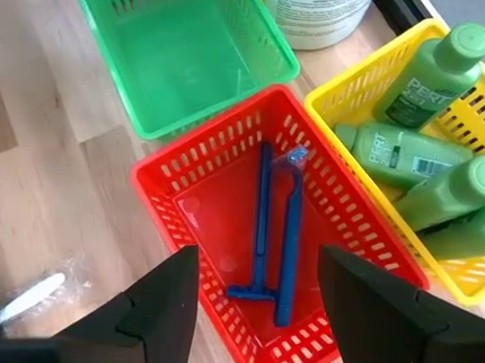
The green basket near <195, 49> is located 10 inches from the end effector's fingertips.
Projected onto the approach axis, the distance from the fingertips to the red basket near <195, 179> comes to 6 inches.
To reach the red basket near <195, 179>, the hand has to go left.
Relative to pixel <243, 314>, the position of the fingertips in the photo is higher.
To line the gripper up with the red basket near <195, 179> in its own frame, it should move 1 inch left and 1 inch down.
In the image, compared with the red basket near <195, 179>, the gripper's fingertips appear lower.
